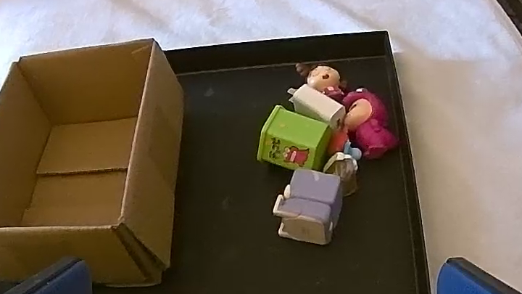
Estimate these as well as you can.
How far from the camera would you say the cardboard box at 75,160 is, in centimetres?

It's about 47.5 cm away.

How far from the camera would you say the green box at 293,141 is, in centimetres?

It's about 41.0 cm away.

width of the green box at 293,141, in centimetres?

It's about 5.1 cm across.

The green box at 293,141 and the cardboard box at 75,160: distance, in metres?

approx 0.205 m

